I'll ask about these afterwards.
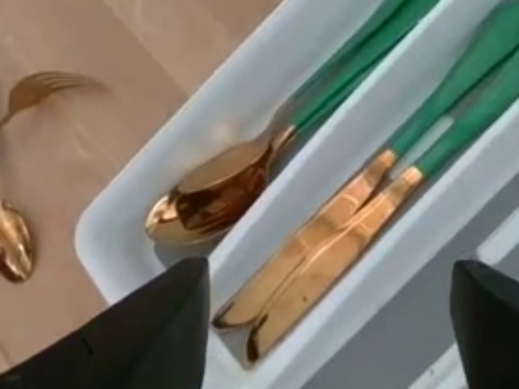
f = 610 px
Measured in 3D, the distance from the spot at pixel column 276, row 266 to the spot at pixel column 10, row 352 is 179 mm.
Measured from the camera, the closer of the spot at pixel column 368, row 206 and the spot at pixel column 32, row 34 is the spot at pixel column 368, row 206.
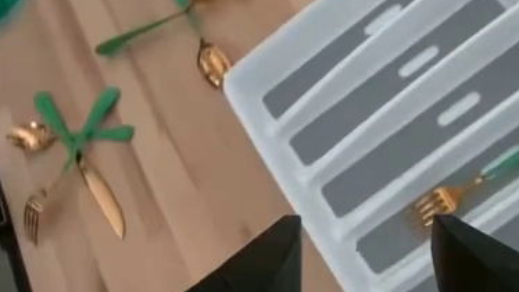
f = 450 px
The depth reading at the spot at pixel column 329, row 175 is 411 mm.
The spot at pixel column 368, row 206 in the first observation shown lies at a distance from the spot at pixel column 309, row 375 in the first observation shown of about 87 mm.
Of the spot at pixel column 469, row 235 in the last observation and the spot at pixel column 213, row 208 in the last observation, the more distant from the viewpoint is the spot at pixel column 213, row 208 in the last observation.
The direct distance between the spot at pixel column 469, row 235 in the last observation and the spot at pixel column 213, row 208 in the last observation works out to 388 mm.
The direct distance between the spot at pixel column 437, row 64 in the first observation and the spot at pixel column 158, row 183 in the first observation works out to 155 mm.
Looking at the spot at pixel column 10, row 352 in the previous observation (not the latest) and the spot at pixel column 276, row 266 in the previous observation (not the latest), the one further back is the spot at pixel column 10, row 352 in the previous observation (not the latest).
